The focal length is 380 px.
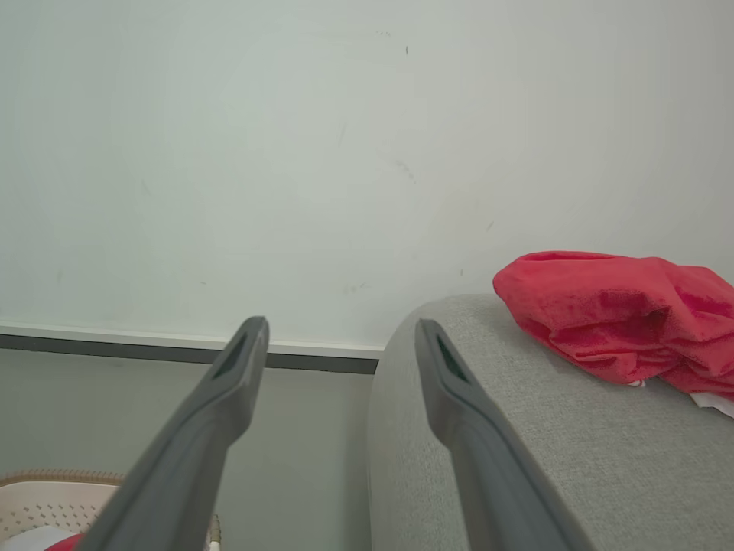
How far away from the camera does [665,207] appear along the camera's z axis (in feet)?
2.16

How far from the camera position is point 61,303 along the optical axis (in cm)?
69.7

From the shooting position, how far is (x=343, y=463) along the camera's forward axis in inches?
23.71

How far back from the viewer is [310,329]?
0.75 metres

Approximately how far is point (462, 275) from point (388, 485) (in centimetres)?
45.2

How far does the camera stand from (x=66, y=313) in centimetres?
70.7

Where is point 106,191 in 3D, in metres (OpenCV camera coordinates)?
(-0.448, -0.145, 0.610)

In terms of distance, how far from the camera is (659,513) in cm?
20.0

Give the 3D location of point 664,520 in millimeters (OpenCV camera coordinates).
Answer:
(166, 136, 196)

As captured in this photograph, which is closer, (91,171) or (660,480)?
(660,480)

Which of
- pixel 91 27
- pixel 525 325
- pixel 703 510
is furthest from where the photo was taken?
pixel 91 27

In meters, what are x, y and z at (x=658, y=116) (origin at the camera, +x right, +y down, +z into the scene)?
(0.448, -0.245, 0.594)

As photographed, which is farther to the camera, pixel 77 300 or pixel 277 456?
pixel 77 300

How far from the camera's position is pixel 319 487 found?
558mm

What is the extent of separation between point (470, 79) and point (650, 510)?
21.86 inches

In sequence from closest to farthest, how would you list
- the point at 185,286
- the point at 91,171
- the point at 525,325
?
the point at 525,325, the point at 91,171, the point at 185,286

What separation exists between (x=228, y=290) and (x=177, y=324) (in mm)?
145

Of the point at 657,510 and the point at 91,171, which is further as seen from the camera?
the point at 91,171

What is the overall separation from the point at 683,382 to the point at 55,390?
0.94 meters

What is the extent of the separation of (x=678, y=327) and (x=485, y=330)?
15.4 centimetres

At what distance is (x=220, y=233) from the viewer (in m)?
0.65

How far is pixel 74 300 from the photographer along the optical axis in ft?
2.28

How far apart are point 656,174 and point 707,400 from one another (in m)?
0.51
